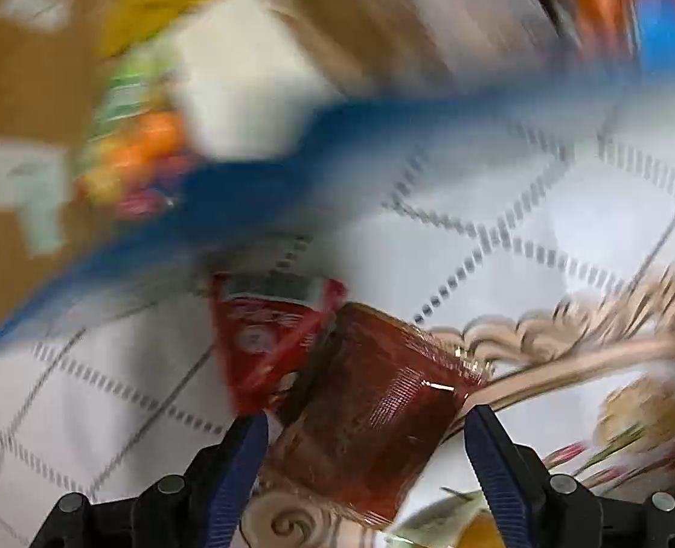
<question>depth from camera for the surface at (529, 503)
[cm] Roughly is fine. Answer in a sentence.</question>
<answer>I'd estimate 6 cm.</answer>
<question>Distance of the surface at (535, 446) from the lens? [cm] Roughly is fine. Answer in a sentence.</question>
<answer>I'd estimate 12 cm.</answer>
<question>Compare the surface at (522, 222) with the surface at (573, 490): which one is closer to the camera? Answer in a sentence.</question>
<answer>The surface at (573, 490) is nearer the lens.</answer>
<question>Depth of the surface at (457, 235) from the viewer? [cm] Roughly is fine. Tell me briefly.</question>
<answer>About 13 cm from the camera.</answer>
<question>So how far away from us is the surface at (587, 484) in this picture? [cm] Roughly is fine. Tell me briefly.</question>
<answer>Looks like 11 cm.</answer>
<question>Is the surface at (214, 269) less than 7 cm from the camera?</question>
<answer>no</answer>
